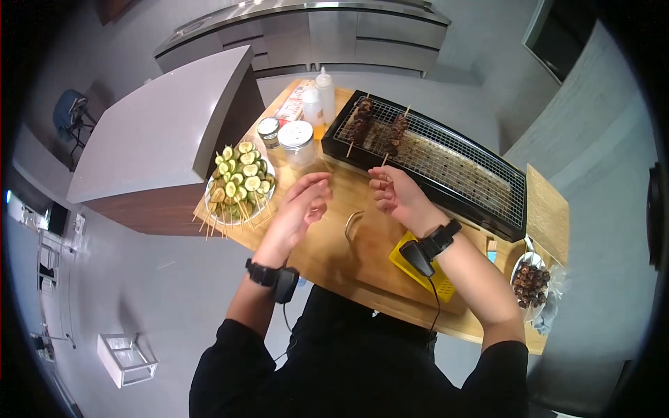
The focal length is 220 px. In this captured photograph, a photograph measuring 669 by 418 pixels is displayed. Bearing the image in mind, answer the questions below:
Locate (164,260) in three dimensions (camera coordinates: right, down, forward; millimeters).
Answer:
(-1098, 276, 1022)

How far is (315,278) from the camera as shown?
46.1 centimetres

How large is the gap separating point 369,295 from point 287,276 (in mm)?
191

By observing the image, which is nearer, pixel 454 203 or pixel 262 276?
pixel 262 276

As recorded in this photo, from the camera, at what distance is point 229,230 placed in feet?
1.51

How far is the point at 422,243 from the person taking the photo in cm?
34.2

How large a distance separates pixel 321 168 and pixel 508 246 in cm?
58.7

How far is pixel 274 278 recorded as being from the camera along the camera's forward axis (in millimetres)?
361

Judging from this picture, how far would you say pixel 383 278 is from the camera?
1.449ft

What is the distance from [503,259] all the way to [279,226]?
1.918ft

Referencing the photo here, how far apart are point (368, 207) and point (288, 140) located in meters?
0.24

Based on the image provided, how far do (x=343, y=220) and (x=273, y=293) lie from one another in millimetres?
233

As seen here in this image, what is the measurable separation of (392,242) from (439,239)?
149mm

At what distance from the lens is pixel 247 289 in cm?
34.9

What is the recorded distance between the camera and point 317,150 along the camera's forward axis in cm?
56.3

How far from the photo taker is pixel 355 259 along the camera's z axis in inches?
18.18

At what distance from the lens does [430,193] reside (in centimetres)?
49.2

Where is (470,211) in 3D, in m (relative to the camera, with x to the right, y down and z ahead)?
(0.363, -0.014, 0.499)

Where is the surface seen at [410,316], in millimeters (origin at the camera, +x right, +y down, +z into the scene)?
(164, 222, 423)
